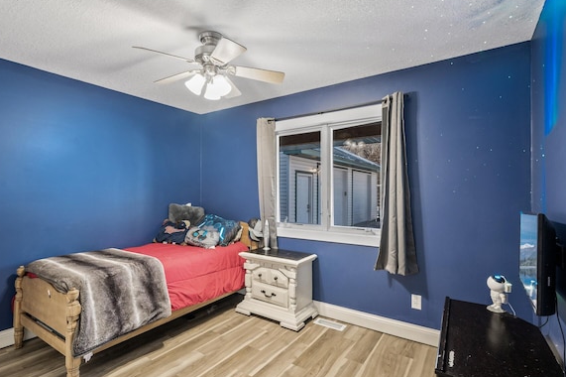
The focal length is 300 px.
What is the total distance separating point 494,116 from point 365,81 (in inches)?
45.2

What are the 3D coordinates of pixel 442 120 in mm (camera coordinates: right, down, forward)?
(1359, -579, 2668)

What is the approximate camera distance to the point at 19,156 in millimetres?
2614

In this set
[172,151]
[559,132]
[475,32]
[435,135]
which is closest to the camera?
[559,132]

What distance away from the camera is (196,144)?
14.3 feet

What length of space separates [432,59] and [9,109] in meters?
3.69

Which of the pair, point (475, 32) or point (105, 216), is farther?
point (105, 216)

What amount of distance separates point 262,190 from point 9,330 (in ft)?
8.83

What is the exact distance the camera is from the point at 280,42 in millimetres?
2362

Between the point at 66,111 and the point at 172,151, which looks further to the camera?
the point at 172,151

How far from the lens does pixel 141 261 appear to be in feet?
8.28

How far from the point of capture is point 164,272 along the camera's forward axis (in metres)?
2.58

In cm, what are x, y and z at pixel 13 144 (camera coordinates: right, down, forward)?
(-238, -39, 259)

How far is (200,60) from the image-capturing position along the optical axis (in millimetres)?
2229

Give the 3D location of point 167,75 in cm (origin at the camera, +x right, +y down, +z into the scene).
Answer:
(-115, -111, 297)

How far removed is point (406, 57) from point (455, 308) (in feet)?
6.50

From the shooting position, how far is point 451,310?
1.87 metres

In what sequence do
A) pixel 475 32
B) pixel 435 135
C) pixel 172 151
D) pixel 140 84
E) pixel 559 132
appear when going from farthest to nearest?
pixel 172 151 > pixel 140 84 > pixel 435 135 > pixel 475 32 > pixel 559 132

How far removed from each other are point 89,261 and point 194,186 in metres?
1.96

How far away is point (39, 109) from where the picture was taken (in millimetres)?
2758

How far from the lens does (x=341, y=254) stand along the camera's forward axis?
317 centimetres

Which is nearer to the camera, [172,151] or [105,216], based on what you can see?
[105,216]

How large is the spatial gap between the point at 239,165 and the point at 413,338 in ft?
8.88
